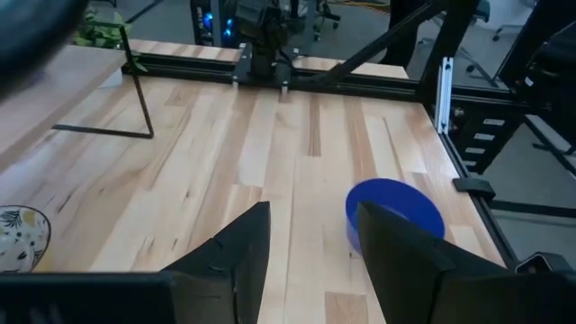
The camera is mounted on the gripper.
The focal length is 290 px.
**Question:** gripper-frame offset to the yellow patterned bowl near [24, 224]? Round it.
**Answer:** Left 12 inches / down 4 inches / forward 7 inches

